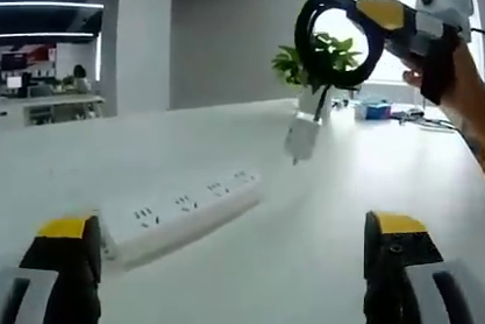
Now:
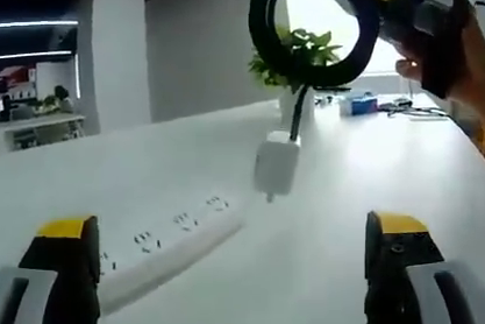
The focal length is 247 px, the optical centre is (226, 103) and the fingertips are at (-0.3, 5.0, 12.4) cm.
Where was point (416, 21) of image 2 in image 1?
[412, 45]
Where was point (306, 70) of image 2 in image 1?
[328, 72]
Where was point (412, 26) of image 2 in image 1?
[409, 48]
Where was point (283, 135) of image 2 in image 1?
[308, 117]
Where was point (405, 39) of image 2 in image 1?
[408, 54]
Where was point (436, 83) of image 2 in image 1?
[434, 94]
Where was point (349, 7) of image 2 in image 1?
[364, 32]
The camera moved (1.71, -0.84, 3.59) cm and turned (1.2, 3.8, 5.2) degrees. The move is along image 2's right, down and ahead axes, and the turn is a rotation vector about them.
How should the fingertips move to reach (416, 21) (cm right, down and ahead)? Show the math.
In image 1: (412, 45)
Lens distortion: too large to triangulate
Depth by eye ≈ 13.1 cm
Right of the camera ≈ 13.8 cm
Down from the camera ≈ -5.9 cm
From the fingertips = (right, down, depth) - fingertips = (13.8, -5.9, 13.1) - (-0.3, 5.0, 12.4) = (14.1, -10.9, 0.7) cm
Would the fingertips close on that exact spot? no
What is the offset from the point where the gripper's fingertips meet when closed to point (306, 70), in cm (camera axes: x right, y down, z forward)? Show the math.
In image 1: (328, 72)
Lens distortion: small
Corrected for the turn = (328, 72) rotated by (-1.2, -3.8, -5.2) degrees = (306, 70)
Shift in x = 306 - 306 = 0 px, too small to triangulate
Depth by eye ≈ 17.2 cm
Right of the camera ≈ 5.8 cm
Down from the camera ≈ -2.4 cm
From the fingertips = (right, down, depth) - fingertips = (5.8, -2.4, 17.2) - (-0.3, 5.0, 12.4) = (6.1, -7.4, 4.8) cm
Would the fingertips close on that exact spot? no
